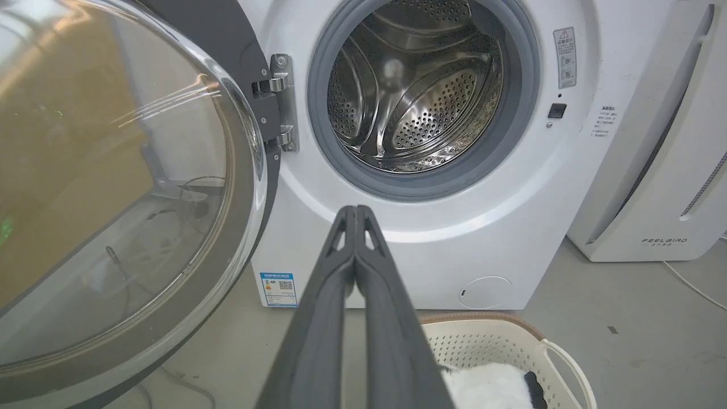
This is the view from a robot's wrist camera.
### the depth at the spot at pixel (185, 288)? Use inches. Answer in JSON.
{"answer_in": 12.1}

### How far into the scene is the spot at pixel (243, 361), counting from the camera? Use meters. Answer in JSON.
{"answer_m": 0.559}

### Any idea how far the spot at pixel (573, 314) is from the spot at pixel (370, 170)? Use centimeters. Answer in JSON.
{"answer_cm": 63.0}

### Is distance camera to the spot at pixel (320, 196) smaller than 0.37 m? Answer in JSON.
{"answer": false}

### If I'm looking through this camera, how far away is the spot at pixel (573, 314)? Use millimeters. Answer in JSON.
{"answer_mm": 655}

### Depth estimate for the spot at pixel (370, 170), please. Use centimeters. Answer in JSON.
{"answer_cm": 48.6}

